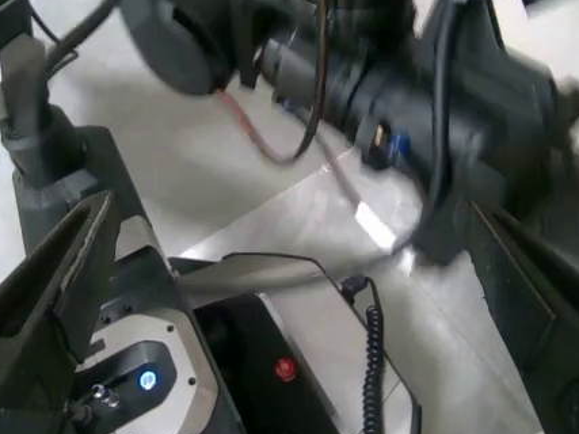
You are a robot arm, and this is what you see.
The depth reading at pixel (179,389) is 36.3 centimetres.
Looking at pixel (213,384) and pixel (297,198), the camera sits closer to pixel (213,384).
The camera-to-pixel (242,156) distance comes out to 92.9 centimetres.
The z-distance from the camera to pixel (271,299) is 62.6 centimetres.
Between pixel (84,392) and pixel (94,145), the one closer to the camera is pixel (84,392).
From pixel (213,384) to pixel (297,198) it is 67.9 centimetres.
